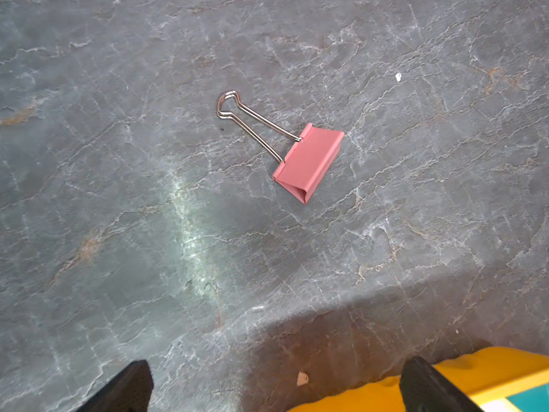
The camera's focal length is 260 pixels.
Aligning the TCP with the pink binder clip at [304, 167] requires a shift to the right.
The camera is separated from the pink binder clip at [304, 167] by one hundred eighty-nine millimetres.
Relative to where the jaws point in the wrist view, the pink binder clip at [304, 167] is thirty-six millimetres up.
